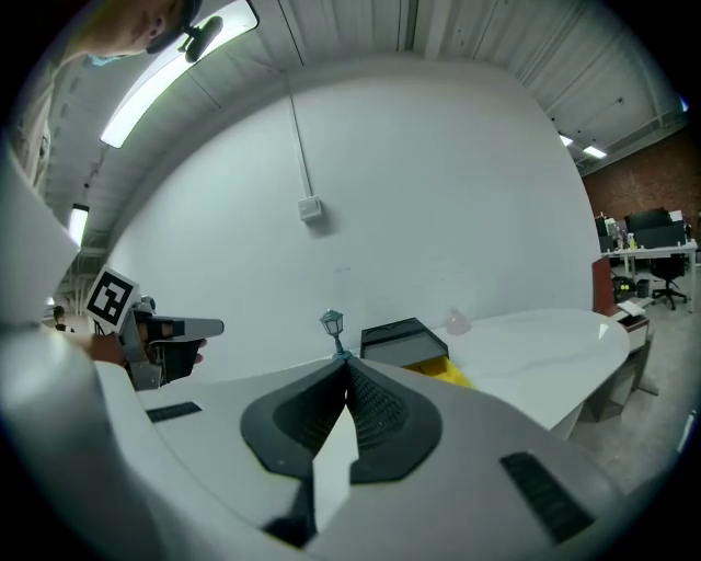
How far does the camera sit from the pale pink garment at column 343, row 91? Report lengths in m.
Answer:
Not found.
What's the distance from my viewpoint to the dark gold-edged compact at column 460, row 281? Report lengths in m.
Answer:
Dark gold-edged compact not visible.
Where along the depth axis is the box at column 403, row 339, counting from the camera? Report lengths in m.
Answer:
0.469 meters.
